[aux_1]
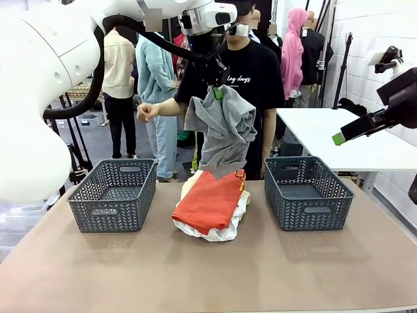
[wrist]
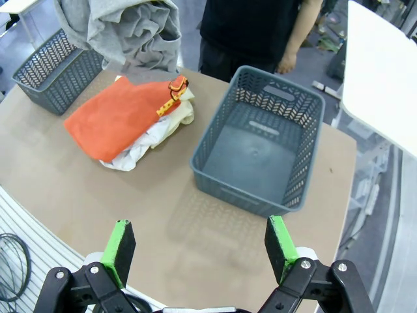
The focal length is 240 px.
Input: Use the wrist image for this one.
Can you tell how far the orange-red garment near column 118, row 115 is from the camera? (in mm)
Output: 494 mm.
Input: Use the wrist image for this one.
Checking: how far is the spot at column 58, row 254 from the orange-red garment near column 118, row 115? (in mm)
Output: 440 mm.
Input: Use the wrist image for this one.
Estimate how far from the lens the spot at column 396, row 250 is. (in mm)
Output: 1236 mm.
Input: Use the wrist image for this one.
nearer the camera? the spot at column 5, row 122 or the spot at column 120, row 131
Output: The spot at column 120, row 131.
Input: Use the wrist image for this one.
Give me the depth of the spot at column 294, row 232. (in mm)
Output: 500 mm.
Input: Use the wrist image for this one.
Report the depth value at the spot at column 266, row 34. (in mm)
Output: 733 mm.
